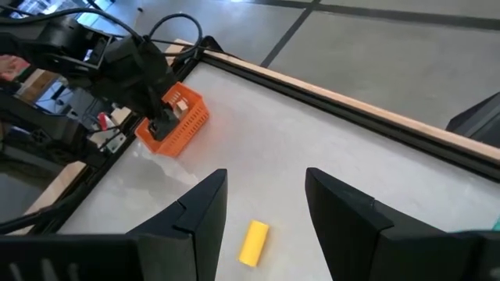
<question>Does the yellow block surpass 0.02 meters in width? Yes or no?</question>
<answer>yes</answer>
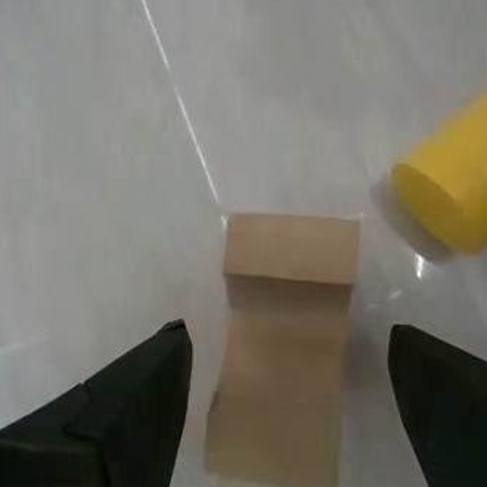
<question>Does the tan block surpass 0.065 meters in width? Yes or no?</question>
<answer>no</answer>
